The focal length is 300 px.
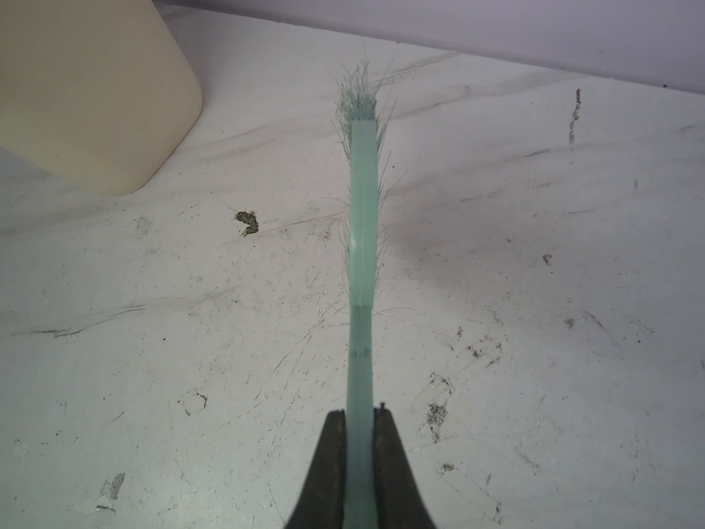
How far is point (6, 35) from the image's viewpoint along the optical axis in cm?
20.1

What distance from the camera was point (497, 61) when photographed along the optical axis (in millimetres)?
348

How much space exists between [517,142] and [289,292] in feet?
0.93

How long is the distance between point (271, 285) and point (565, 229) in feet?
0.96

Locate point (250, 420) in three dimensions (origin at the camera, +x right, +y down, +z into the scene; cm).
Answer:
(-8.9, 12.8, 26.7)

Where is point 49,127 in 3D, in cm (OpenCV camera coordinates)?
(-25.4, -10.8, 24.8)

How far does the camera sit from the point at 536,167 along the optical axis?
0.30m

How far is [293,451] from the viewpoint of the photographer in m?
0.26

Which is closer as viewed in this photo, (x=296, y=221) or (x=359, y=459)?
(x=359, y=459)

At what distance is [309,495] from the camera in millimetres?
65

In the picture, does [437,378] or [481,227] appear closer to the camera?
[437,378]

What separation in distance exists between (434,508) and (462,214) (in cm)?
23.8

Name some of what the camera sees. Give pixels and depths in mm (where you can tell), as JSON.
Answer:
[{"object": "brush", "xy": [361, 206]}, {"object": "bin", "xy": [90, 114], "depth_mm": 266}]

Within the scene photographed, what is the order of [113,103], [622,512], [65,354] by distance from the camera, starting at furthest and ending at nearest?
[65,354]
[113,103]
[622,512]

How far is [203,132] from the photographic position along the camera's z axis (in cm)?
36.4

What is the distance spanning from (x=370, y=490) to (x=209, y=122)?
40.7cm

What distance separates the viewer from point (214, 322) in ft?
0.97

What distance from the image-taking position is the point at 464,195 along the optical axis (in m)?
0.30
